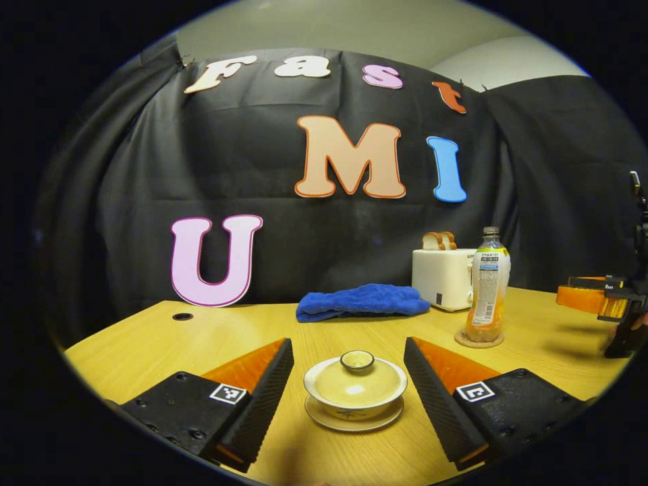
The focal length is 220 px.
**Checking: how far is the blue cloth @ (x=362, y=302) from my camera right now in inches? Reply in plain English.**
Looks like 17.5 inches.

**Between the point at (x=346, y=305) and the point at (x=302, y=358), which is further from where the shot was taken? Reply in plain English.**
The point at (x=346, y=305), it's more distant.

**Distance of the cream teacup @ (x=355, y=395) from the lens in inches? Reply in plain English.**
Close to 4.4 inches.

